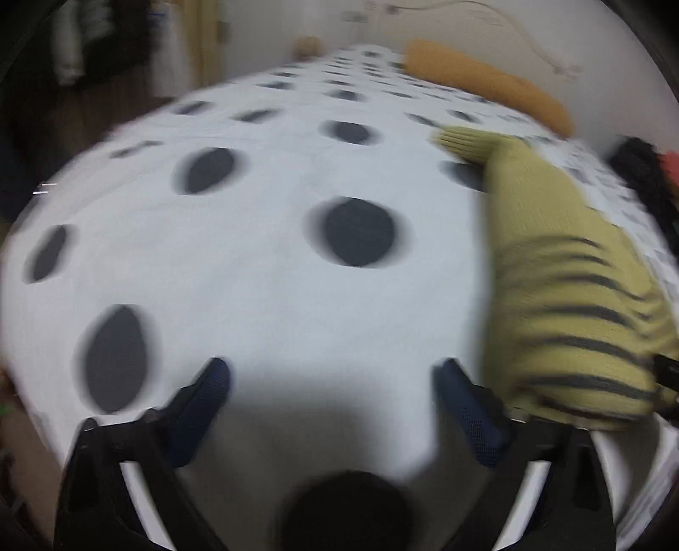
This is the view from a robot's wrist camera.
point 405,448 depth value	9 centimetres
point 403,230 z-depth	16 centimetres
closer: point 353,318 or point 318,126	Point 353,318
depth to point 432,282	14 centimetres
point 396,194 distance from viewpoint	19 centimetres
